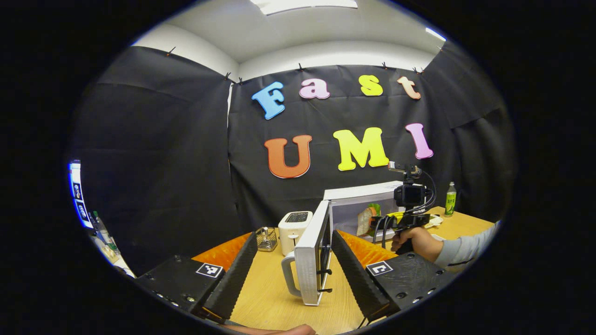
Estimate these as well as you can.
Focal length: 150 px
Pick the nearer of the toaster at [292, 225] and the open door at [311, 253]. open door
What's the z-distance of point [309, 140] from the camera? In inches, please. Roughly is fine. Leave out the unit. 35
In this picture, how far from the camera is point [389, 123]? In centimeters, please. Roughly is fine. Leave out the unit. 80
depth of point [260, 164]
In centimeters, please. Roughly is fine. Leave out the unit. 92
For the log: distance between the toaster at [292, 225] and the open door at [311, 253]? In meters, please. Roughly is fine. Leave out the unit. 0.30
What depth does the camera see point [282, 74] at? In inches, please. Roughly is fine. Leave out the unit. 38
